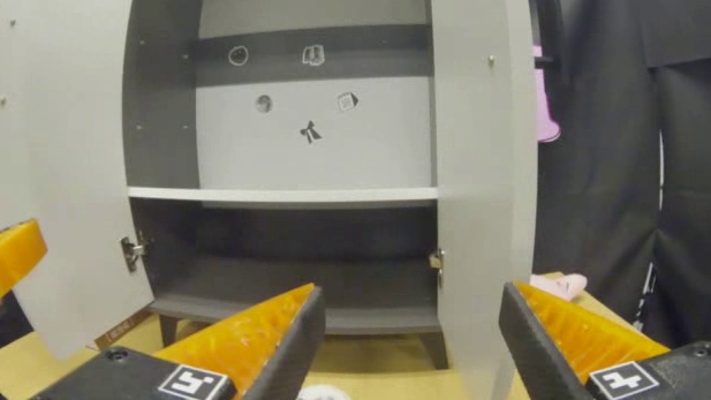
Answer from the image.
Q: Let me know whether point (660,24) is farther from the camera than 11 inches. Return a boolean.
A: true
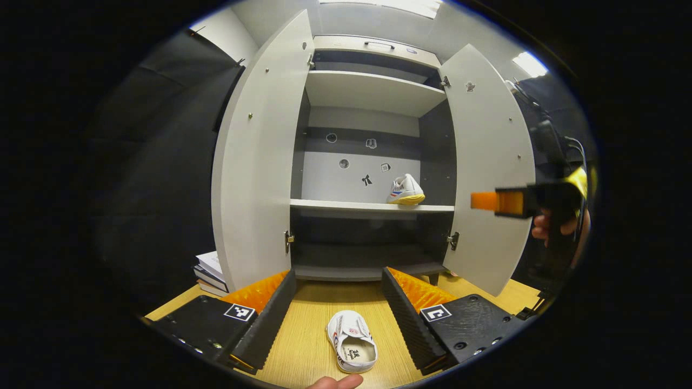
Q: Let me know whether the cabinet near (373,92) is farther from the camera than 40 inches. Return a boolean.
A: false
